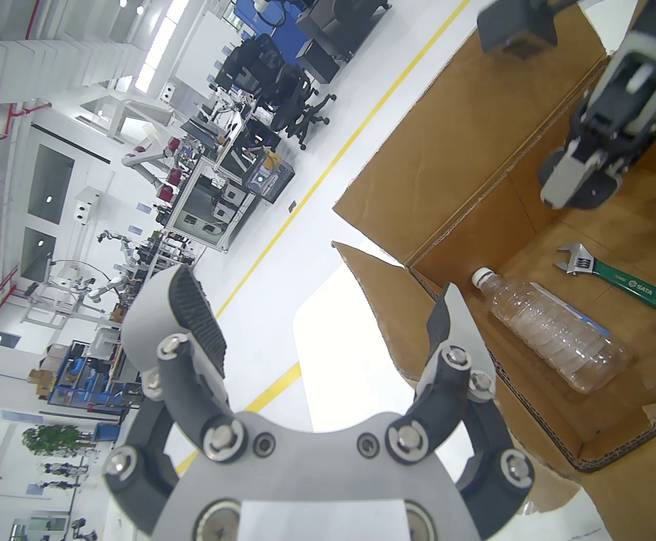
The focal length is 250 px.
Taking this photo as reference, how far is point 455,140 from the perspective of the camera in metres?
0.26

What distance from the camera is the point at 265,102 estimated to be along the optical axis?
2.95 m

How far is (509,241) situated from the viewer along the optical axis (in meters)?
0.34

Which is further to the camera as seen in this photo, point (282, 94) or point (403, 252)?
point (282, 94)

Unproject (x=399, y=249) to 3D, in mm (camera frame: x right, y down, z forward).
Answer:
(117, -35, 357)

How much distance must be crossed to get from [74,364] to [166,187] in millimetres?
4786

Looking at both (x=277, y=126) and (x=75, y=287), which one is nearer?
(x=277, y=126)

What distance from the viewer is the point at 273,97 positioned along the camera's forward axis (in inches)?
109.31

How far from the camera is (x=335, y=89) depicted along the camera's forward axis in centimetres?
285.3

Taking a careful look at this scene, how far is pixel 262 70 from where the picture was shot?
8.568 feet

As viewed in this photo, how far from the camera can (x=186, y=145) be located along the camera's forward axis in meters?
3.12

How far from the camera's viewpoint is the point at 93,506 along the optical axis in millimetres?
4210

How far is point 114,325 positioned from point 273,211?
13.917 ft

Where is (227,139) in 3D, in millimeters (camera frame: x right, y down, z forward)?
(-1107, -1601, 2873)

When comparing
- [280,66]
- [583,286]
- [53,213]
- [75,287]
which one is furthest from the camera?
[53,213]

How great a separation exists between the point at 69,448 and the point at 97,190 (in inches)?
231.86

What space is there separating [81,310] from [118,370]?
1600 mm

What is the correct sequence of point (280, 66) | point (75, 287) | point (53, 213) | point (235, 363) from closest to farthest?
point (235, 363)
point (280, 66)
point (75, 287)
point (53, 213)

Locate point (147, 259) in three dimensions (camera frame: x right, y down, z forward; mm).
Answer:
(-3727, -286, 5182)

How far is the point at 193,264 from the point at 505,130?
220.47 inches

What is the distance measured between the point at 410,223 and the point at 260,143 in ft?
13.19

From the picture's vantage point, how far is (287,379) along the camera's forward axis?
1.58 metres

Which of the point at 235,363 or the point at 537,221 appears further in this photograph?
the point at 235,363
